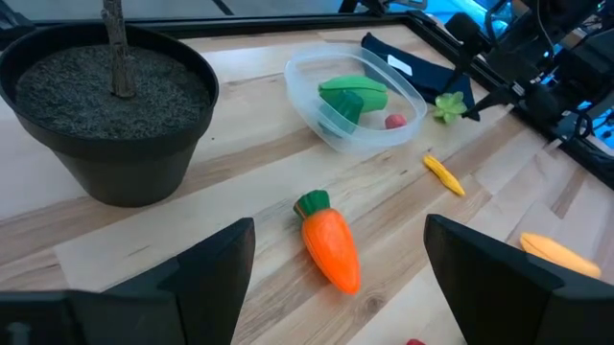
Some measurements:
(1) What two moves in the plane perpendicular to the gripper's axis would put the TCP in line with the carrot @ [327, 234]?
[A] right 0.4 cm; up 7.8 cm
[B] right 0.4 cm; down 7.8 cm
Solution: [B] right 0.4 cm; down 7.8 cm
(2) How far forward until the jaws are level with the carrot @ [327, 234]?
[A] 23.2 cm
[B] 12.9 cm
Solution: [B] 12.9 cm
